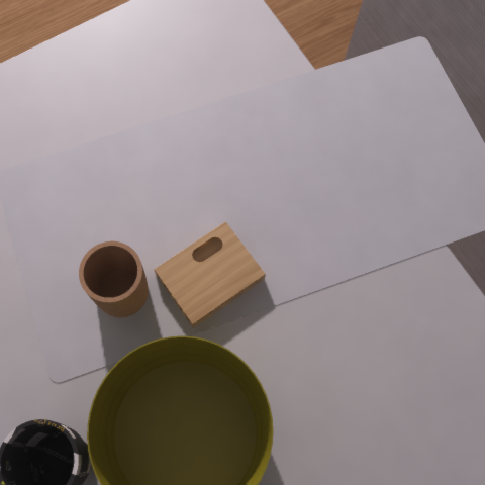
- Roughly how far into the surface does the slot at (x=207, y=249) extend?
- 9 mm
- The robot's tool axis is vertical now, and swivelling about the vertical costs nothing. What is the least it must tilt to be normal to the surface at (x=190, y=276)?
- 0°
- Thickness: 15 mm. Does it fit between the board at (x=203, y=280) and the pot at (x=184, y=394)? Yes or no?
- yes
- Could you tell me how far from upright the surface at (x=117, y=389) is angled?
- 8°
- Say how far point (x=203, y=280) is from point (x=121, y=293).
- 85 mm
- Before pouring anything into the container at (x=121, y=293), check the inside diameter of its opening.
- 50 mm
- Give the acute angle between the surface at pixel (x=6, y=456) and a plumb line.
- 1°
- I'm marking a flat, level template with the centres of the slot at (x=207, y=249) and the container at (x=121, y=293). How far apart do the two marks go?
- 96 mm
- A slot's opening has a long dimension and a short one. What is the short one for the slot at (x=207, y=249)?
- 15 mm
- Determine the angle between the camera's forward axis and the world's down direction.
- 19°
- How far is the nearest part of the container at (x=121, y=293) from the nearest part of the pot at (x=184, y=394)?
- 49 mm
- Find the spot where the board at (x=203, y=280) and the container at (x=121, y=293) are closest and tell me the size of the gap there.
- 10 mm
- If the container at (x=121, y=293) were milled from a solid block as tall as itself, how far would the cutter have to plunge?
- 71 mm
